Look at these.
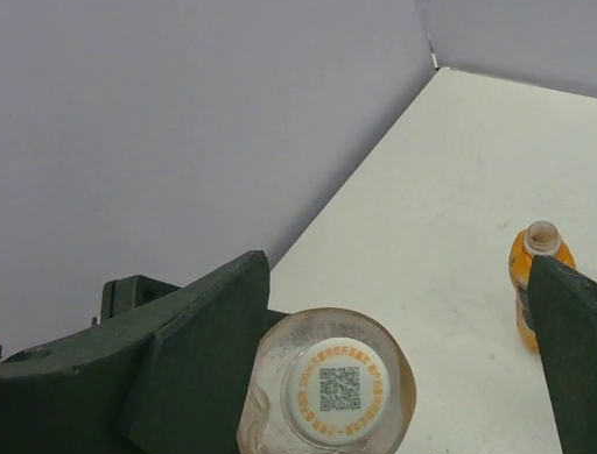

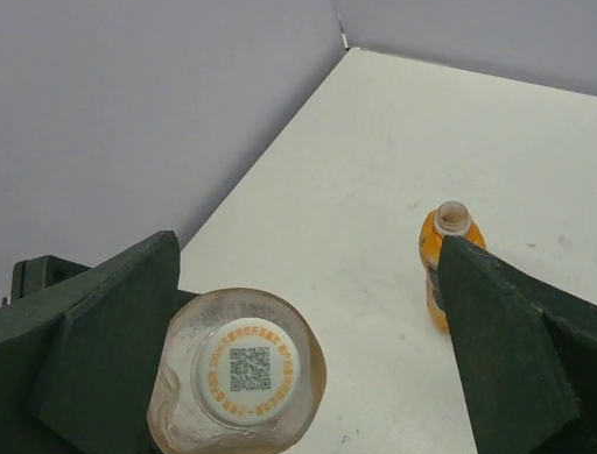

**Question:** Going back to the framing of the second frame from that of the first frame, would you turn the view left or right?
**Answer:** right

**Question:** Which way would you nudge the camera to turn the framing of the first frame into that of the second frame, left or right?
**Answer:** right

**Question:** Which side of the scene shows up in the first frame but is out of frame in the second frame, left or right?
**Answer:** left

